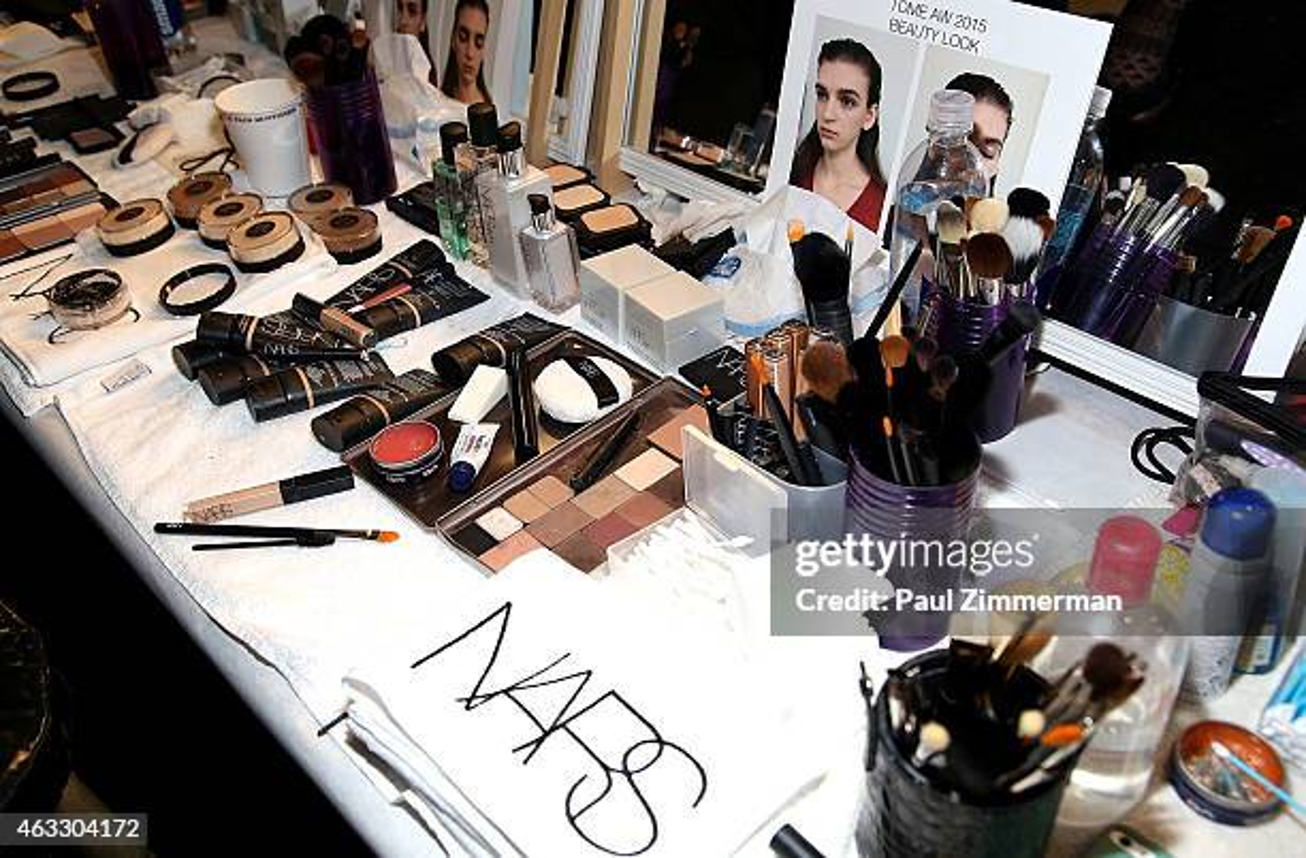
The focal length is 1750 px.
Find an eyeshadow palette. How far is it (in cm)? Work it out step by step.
Position in the image: (500, 453)
Edge pixels: (391, 500), (626, 357)
Size in the image = sqrt((626 - 391)^2 + (500 - 357)^2) = 275 px
True size ≈ 19.4 cm
Depth = focal length * true size / size in the image = 1750 * 19.4 / 275 = 123.5 cm
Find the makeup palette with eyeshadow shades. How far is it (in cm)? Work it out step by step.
Position in the image: (590, 509)
Edge pixels: (466, 551), (705, 421)
Size in the image = sqrt((705 - 466)^2 + (551 - 421)^2) = 272 px
True size ≈ 18.8 cm
Depth = focal length * true size / size in the image = 1750 * 18.8 / 272 = 121.0 cm
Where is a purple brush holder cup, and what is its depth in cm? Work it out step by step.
Position in the image: (912, 523)
Edge pixels: (910, 487), (918, 647)
Size in the image = sqrt((918 - 910)^2 + (647 - 487)^2) = 160 px
True size ≈ 9.6 cm
Depth = focal length * true size / size in the image = 1750 * 9.6 / 160 = 105.0 cm
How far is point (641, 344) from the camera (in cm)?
133.7
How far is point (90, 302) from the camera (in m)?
1.41
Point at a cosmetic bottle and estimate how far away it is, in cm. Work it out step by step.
Position in the image: (1159, 664)
Edge pixels: (1110, 822), (1136, 517)
Size in the image = sqrt((1136 - 1110)^2 + (822 - 517)^2) = 306 px
True size ≈ 17.0 cm
Depth = focal length * true size / size in the image = 1750 * 17.0 / 306 = 97.2 cm
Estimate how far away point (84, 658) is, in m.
1.74
